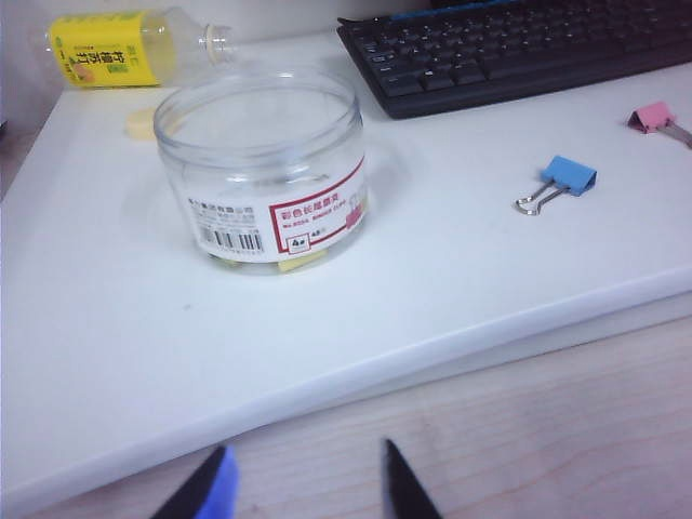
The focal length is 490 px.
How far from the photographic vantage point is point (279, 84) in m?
0.260

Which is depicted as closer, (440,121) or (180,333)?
(180,333)

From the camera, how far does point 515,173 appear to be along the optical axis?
0.291m

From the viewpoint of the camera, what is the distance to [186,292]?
23.7cm

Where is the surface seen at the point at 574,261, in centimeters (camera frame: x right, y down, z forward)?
(10.3, 0.0, 23.2)

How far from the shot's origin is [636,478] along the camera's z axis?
212mm

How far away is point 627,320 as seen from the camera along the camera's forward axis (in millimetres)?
249

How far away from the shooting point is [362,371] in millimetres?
198

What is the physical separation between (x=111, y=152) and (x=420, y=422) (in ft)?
0.916

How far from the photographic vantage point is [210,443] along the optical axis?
188mm

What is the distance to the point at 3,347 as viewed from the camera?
8.62 inches

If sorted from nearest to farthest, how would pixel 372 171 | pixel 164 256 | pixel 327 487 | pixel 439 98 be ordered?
pixel 327 487 → pixel 164 256 → pixel 372 171 → pixel 439 98

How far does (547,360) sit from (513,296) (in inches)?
2.39

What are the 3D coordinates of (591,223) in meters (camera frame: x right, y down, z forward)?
(0.121, -0.019, 0.251)

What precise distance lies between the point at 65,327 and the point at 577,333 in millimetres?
244

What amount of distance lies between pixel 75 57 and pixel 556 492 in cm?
47.3

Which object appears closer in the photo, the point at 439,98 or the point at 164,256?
the point at 164,256
